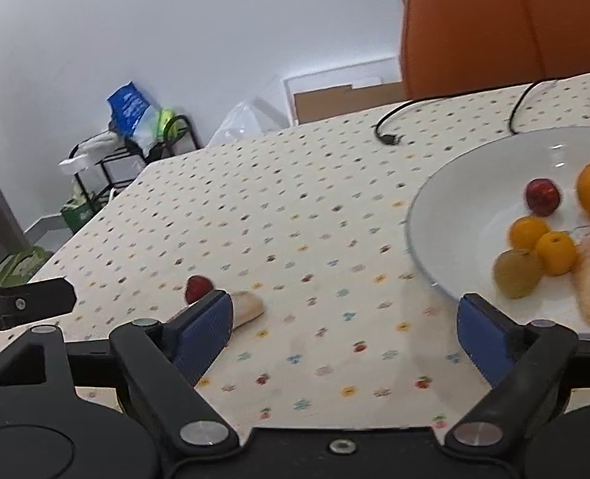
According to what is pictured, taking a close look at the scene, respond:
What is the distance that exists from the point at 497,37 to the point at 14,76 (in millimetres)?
2494

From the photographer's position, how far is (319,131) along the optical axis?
22.06 inches

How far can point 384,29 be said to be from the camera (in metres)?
1.60

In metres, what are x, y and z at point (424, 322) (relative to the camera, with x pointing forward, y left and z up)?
(0.249, -0.071, -0.047)

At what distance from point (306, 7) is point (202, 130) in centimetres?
73.1

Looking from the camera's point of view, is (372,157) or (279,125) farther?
(279,125)

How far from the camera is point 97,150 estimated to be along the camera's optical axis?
199.8cm

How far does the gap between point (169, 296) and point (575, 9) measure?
0.70 metres

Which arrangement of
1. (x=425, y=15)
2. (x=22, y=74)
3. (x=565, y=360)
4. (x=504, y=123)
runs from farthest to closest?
(x=22, y=74) → (x=425, y=15) → (x=504, y=123) → (x=565, y=360)

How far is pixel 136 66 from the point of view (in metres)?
1.93

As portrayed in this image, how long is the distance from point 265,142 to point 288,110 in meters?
1.35

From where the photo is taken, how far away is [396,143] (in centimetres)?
45.9

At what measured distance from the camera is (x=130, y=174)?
7.072 feet

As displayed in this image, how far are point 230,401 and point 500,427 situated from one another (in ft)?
0.68

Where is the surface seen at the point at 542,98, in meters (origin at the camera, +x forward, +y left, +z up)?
(0.445, -0.271, 0.152)

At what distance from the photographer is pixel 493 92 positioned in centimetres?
49.9

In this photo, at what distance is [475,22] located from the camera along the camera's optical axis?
59.6 cm

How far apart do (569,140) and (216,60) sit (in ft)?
5.77

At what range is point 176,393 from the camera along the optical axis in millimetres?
71

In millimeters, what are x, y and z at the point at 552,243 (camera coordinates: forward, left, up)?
(226, -138, -5)

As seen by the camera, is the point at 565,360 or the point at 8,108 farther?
the point at 8,108

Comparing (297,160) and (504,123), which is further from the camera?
(297,160)

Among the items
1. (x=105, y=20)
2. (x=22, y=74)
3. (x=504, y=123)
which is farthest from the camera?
(x=22, y=74)
